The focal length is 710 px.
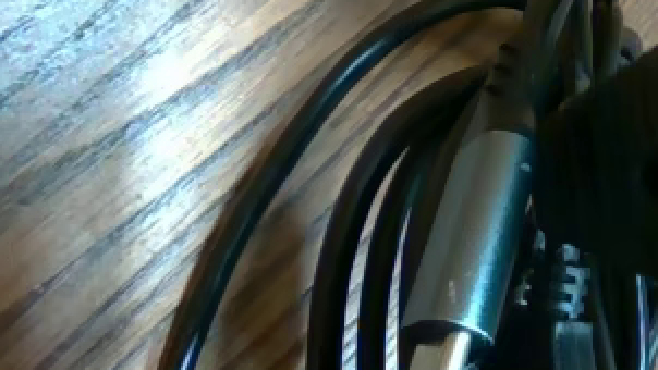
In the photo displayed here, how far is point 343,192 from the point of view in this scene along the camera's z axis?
12.8 cm

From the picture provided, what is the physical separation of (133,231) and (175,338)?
0.061 feet

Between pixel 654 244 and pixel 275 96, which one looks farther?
pixel 275 96

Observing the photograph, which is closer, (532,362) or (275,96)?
(532,362)

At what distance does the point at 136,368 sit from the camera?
0.389 ft

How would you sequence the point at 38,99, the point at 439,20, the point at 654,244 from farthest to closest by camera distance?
the point at 439,20, the point at 38,99, the point at 654,244

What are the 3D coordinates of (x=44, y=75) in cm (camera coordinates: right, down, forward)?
(-4.2, -1.6, 11.2)

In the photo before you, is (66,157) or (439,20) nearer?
(66,157)

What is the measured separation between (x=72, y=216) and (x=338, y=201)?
0.140 ft

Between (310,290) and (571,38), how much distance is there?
64 millimetres

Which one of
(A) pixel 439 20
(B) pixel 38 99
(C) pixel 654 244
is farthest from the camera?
(A) pixel 439 20

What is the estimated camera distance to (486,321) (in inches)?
3.27

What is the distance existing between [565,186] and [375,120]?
5.2 cm

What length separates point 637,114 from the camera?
0.08m

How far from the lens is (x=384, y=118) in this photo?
136 mm

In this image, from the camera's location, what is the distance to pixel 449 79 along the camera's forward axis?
13.7 cm

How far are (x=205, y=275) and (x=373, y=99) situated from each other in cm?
4.4

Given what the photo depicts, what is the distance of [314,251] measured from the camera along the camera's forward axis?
0.13 m

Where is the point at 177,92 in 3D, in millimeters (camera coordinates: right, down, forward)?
(-24, -15, 120)

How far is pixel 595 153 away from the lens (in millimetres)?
83

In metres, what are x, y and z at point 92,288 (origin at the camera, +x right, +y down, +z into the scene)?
(-0.036, 0.016, 0.116)

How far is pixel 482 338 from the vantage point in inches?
3.24
